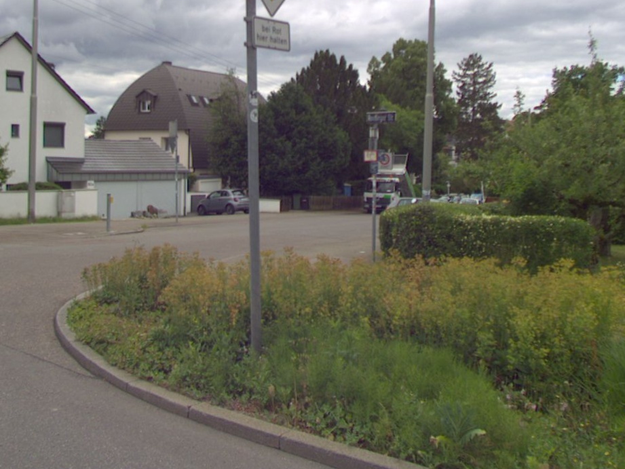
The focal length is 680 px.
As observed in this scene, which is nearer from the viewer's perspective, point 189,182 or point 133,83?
point 189,182

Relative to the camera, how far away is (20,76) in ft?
105

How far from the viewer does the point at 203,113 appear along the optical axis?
165 feet

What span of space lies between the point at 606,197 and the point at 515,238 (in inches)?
90.5

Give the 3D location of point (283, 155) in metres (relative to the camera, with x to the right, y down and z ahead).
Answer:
(-1.88, -4.93, 43.61)

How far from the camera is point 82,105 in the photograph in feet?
113

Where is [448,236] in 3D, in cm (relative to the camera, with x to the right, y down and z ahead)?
(210, 2, 1097)

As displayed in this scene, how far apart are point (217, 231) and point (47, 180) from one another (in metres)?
14.2

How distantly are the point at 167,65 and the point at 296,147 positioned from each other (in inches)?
632

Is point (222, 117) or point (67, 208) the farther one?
point (222, 117)

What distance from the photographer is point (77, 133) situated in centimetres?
3460

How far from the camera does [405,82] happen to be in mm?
78768

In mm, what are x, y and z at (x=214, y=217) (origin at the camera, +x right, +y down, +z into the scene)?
(-5038, -814, 34085)

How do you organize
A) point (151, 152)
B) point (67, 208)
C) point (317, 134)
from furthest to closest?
point (317, 134), point (151, 152), point (67, 208)

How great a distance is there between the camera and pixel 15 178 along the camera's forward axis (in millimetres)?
32542

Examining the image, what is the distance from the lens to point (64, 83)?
33477 mm

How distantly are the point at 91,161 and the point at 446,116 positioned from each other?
172ft

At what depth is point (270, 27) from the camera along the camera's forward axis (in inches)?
194

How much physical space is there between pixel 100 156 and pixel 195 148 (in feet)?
40.6

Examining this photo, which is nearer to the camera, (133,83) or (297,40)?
(297,40)

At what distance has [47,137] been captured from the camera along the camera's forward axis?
33515mm

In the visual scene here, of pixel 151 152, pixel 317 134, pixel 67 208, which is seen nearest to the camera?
pixel 67 208

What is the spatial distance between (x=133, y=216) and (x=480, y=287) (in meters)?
22.3
